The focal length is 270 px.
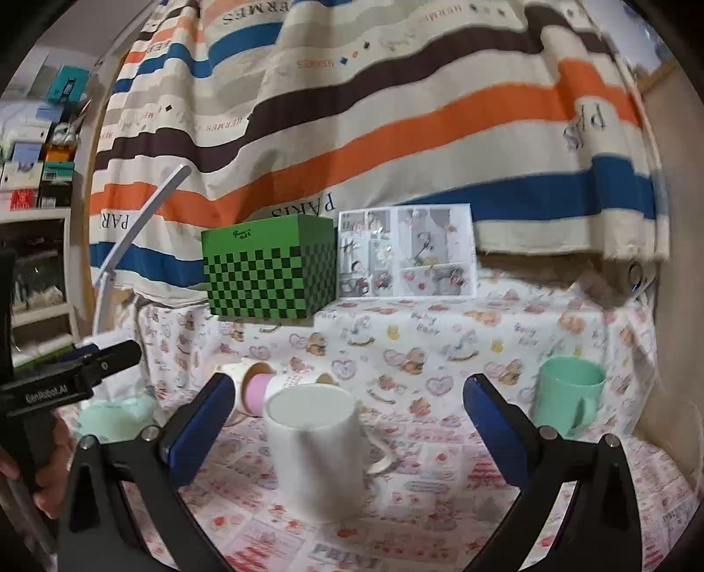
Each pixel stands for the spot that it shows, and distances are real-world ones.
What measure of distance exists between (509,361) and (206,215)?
535 millimetres

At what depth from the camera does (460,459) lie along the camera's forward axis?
0.240m

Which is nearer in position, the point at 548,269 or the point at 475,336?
the point at 475,336

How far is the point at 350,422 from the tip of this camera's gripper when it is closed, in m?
0.069

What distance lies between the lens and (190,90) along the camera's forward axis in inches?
15.43

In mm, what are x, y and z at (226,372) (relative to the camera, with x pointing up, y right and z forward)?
(-103, -170, 334)

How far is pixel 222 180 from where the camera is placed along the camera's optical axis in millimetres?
406

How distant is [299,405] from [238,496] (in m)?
0.133

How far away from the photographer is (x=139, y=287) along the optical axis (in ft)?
1.496

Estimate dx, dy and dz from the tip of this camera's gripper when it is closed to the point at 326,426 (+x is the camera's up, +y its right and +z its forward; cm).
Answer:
(-5.0, -1.7, 3.6)

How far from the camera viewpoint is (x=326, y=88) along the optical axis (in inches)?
14.80

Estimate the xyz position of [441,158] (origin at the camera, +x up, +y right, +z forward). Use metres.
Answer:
(0.230, 0.152, 0.386)

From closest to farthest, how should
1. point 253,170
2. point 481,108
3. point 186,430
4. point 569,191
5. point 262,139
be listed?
point 186,430 → point 569,191 → point 481,108 → point 262,139 → point 253,170

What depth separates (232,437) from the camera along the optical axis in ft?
0.963

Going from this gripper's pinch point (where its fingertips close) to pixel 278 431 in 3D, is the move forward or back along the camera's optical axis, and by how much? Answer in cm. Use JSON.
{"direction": "forward", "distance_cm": 3.6}

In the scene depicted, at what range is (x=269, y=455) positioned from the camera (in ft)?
0.871

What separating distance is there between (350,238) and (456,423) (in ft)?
1.087

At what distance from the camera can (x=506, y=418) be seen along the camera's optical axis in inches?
2.83

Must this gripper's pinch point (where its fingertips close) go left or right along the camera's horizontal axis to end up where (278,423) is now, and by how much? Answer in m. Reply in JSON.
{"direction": "left", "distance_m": 0.050}

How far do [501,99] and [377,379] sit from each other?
1.435 feet

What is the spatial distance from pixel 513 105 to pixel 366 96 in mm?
248

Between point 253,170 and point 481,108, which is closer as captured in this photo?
point 481,108

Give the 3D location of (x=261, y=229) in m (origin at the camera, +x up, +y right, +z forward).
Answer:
(0.087, -0.113, 0.327)

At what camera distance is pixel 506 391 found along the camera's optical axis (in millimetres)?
296

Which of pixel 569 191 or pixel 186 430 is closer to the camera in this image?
pixel 186 430

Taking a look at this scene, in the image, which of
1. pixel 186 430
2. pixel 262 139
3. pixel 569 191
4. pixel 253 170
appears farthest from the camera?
pixel 253 170

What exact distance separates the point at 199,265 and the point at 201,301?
0.234 feet
